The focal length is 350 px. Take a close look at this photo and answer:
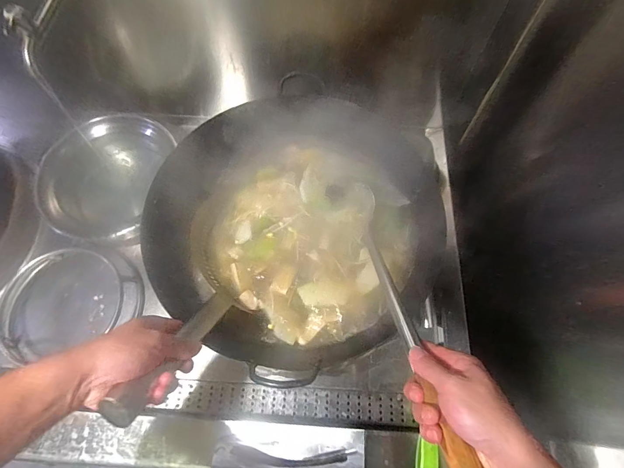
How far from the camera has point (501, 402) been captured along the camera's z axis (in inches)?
12.55

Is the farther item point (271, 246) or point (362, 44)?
point (362, 44)

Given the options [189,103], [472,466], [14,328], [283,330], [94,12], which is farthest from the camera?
[189,103]

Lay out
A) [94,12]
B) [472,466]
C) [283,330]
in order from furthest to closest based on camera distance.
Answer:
[94,12] → [283,330] → [472,466]

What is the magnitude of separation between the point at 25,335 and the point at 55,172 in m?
0.345

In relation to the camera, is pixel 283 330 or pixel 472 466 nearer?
pixel 472 466

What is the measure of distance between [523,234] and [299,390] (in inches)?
24.33

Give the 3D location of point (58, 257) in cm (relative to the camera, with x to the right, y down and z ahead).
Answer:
(-52.9, 4.9, 72.6)

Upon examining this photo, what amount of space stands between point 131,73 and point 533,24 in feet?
2.983

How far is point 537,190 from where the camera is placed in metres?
0.784

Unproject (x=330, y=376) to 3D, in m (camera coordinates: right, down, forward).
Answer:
(0.034, 0.268, 0.652)

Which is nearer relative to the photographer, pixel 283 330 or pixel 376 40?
pixel 283 330

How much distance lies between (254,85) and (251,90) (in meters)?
0.018

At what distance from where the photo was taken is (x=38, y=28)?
533 millimetres

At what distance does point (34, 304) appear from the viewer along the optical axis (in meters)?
0.713

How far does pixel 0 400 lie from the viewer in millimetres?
281

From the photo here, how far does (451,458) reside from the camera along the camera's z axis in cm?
31.2

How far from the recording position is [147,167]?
29.65 inches

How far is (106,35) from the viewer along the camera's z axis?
81.4 centimetres

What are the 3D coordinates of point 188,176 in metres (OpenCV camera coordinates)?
(-0.211, -0.099, 0.597)

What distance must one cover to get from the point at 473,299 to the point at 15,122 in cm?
130.2

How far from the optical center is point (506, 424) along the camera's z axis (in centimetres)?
30.6

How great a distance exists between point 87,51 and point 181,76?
0.692 feet
